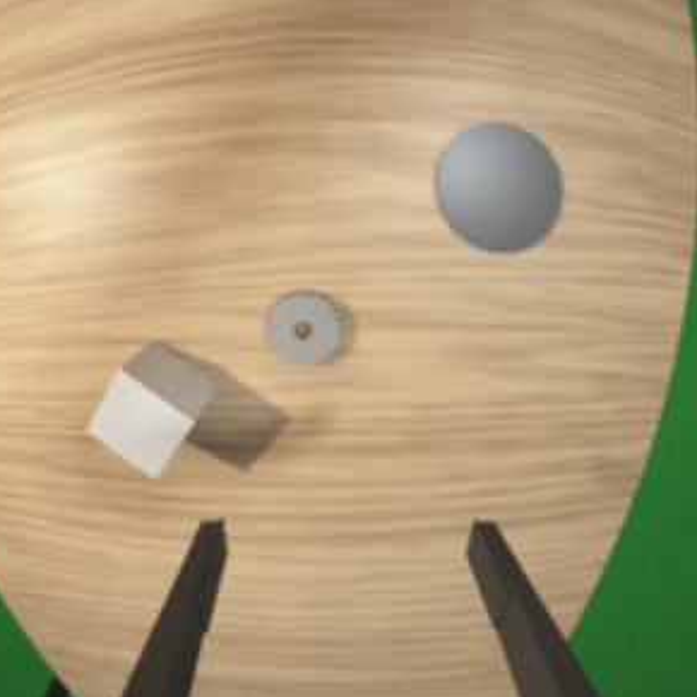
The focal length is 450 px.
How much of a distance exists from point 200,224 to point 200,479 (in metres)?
0.192

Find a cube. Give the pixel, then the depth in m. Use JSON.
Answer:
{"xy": [150, 407], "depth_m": 0.249}

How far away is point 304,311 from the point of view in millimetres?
278

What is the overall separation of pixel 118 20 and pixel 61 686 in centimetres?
282.8

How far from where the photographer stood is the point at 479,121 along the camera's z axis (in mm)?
252

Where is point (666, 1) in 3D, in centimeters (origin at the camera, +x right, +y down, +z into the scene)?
(24.2, -26.9, 21.2)

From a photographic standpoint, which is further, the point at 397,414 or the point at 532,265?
the point at 397,414

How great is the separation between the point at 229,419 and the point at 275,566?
0.150 m

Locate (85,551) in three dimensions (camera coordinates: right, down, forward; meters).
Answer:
(-0.258, 0.195, 0.359)

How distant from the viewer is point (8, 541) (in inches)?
14.14

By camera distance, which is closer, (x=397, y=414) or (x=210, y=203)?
(x=210, y=203)

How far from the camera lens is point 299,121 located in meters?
0.251

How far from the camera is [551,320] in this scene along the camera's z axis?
0.294m

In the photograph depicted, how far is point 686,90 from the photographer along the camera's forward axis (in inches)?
9.29

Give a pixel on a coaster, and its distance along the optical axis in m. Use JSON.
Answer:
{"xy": [498, 188], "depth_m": 0.262}

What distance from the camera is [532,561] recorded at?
0.369 meters

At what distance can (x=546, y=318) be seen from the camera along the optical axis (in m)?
0.294

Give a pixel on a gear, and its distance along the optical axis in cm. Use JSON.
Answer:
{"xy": [296, 342], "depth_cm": 28.5}

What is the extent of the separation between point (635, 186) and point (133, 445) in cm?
38.1
